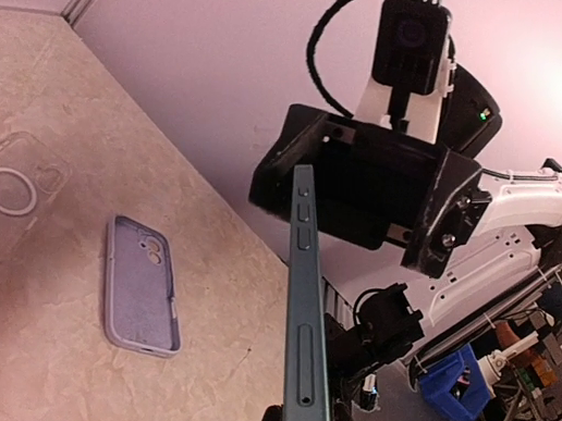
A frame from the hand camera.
Seen from the camera, the spot at (99, 323) lies at a depth of 28.7 cm.
Out of the spot at (469, 386) and the spot at (296, 293), the one further from the camera is the spot at (469, 386).
The Euclidean distance from the spot at (469, 386) to the spot at (402, 323) measures 47.9 cm.
Of the spot at (141, 321) and the spot at (23, 411), the more remote from the camera is the spot at (141, 321).
The real-world distance between the spot at (99, 323) and the spot at (141, 321) is approximately 4.5 cm.
